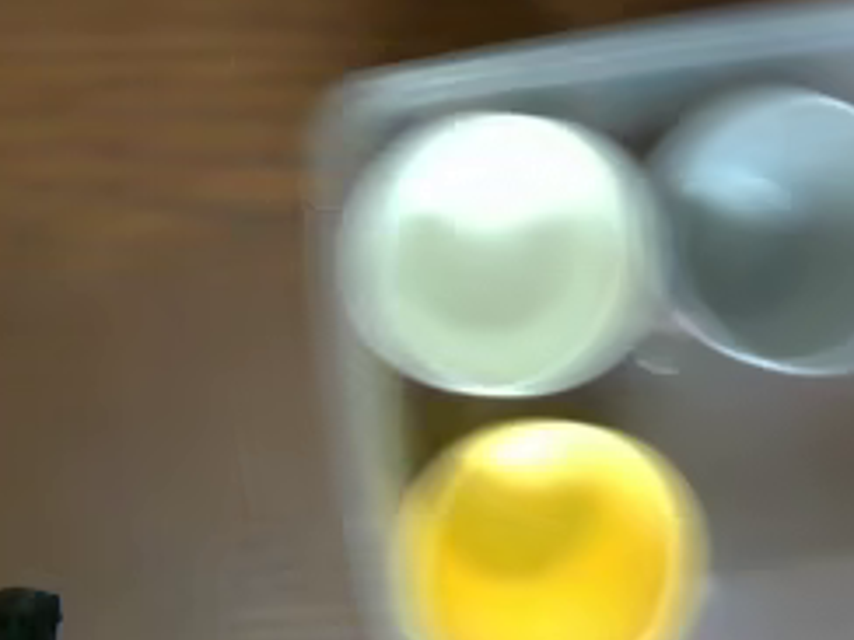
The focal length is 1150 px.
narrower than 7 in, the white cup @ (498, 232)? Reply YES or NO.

YES.

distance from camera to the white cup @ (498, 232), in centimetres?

Close to 32.4 cm.

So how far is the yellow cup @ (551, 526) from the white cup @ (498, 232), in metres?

That's roughly 0.084 m.

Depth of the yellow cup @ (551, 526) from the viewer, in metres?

Its depth is about 0.321 m.

